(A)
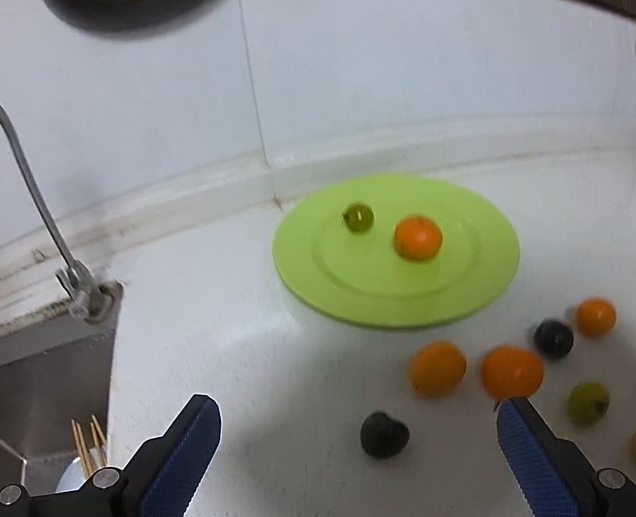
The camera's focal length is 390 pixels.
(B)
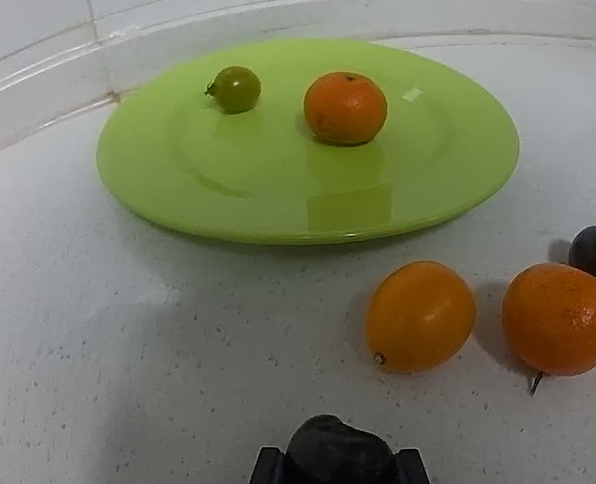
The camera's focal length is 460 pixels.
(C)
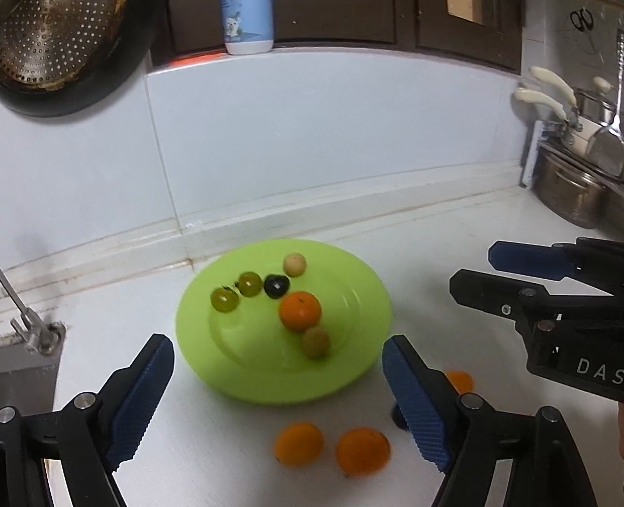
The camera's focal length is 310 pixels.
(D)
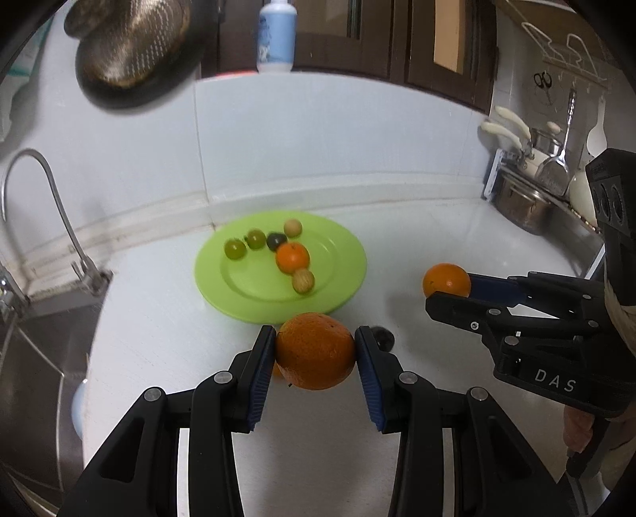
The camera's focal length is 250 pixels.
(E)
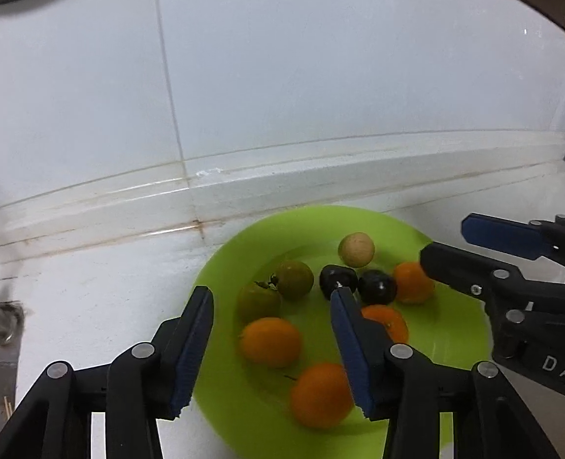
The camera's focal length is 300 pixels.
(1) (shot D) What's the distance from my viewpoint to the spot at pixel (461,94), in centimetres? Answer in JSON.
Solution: {"result_cm": 42.6}
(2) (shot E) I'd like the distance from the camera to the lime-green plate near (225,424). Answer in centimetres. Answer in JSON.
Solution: {"result_cm": 14.3}
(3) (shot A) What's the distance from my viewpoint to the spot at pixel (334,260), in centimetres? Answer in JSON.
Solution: {"result_cm": 33.4}
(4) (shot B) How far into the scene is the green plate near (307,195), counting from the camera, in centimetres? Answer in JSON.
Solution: {"result_cm": 19.7}
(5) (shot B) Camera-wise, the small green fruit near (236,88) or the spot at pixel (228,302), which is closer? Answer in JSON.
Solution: {"result": "spot at pixel (228,302)"}
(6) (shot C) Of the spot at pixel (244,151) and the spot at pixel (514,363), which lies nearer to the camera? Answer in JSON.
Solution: {"result": "spot at pixel (514,363)"}
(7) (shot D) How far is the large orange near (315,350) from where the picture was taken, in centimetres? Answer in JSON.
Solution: {"result_cm": 10.1}
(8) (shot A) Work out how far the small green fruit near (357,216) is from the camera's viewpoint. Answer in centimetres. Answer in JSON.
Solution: {"result_cm": 35.4}
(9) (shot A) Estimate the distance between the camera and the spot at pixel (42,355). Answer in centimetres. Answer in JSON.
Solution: {"result_cm": 32.4}
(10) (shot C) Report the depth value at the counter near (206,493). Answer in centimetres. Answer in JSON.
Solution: {"result_cm": 16.9}
